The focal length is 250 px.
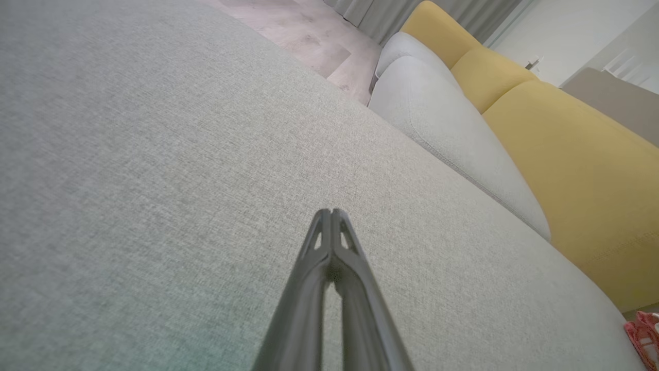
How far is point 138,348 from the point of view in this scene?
3.70 inches

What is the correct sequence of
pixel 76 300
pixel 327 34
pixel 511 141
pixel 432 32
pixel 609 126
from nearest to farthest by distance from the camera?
pixel 76 300
pixel 609 126
pixel 511 141
pixel 327 34
pixel 432 32

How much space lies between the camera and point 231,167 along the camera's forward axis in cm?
16.2

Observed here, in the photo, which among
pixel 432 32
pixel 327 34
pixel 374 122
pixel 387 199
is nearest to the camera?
pixel 387 199

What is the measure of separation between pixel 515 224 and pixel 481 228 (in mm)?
146

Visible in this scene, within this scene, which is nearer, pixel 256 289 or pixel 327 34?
pixel 256 289

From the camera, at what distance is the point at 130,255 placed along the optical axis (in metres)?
0.109

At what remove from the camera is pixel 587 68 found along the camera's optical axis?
1370 mm

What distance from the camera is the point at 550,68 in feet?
5.452

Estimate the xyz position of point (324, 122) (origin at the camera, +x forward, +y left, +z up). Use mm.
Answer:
(259, 5, 76)

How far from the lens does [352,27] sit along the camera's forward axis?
2939mm

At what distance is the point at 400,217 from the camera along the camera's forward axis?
0.221 m

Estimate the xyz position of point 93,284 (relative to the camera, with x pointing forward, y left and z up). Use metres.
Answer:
(0.097, 0.095, -0.035)

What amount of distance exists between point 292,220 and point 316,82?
0.239m

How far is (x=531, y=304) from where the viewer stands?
24.9cm

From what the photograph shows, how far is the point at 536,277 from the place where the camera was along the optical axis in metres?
0.293

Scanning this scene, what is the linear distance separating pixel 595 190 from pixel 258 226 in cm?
99.4

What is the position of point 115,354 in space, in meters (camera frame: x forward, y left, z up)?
(0.090, 0.080, -0.059)

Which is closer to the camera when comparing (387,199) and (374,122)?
(387,199)

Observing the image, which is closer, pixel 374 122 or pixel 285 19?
pixel 374 122

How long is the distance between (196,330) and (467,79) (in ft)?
7.747

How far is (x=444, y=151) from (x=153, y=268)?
60.8 cm

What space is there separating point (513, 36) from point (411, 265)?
3249 mm
